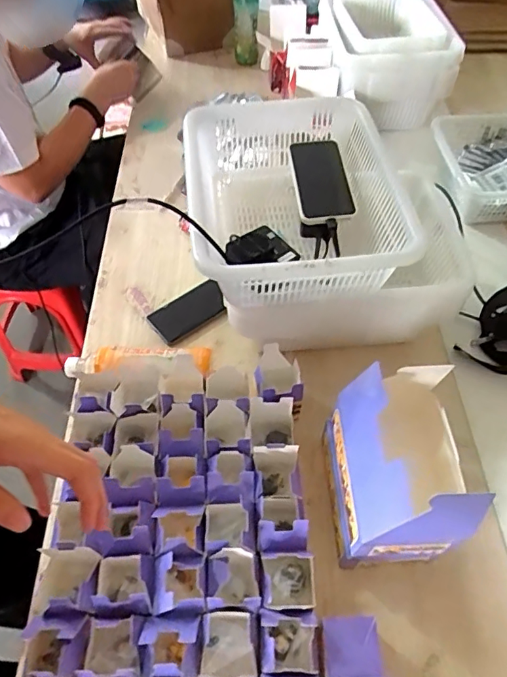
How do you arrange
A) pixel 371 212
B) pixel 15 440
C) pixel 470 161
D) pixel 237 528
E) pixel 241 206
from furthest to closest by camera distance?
pixel 470 161 > pixel 241 206 > pixel 371 212 > pixel 237 528 > pixel 15 440

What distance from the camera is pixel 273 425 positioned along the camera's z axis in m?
0.709

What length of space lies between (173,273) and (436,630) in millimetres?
694

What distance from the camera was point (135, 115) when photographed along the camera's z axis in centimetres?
122.2

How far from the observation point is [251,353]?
81.4 cm

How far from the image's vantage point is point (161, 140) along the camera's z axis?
1212 millimetres

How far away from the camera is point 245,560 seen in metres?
0.614

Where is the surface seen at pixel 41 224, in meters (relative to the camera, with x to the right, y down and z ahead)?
(-0.489, -0.263, 1.164)

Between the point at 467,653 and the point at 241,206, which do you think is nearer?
the point at 467,653

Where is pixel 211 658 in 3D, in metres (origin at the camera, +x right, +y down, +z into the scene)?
(-0.046, 0.348, 0.545)

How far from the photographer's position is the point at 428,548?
550 mm

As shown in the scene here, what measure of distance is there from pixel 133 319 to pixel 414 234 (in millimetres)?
496

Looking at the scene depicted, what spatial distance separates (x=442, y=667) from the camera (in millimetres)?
564

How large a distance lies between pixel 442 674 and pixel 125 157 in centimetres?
108.9

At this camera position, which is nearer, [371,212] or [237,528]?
[237,528]

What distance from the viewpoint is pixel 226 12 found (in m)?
1.341

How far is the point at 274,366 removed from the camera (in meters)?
0.751

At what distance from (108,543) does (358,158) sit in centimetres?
62.7

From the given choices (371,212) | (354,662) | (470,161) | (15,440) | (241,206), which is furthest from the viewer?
(470,161)

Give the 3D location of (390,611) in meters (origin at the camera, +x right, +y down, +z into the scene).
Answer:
(0.166, 0.328, 0.599)

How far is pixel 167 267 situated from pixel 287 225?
29.8 centimetres

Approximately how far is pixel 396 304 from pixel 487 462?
277 millimetres

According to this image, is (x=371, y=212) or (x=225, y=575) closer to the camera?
(x=225, y=575)
